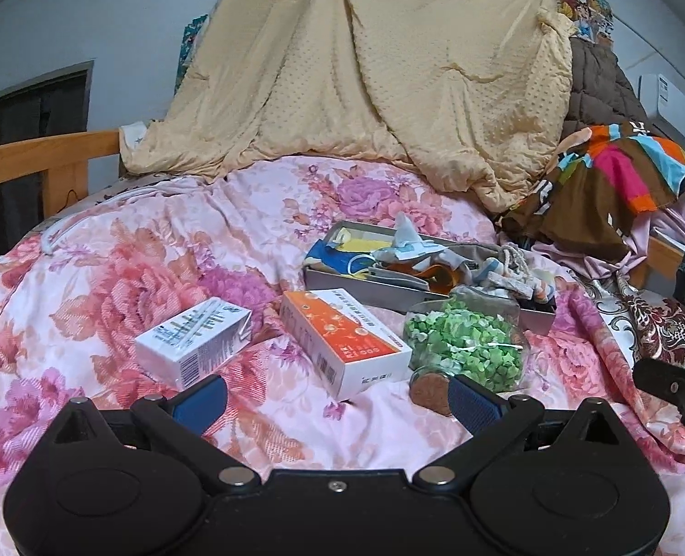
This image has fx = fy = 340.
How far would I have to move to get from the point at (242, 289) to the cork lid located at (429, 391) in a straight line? approximately 250 mm
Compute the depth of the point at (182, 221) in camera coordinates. approximately 456 mm
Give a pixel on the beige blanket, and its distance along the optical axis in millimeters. (379, 86), 890 mm
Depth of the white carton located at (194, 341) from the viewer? approximately 267 mm
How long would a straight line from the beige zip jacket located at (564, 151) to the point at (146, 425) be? not found
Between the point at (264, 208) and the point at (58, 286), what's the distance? approximately 471 mm
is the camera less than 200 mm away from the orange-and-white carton no
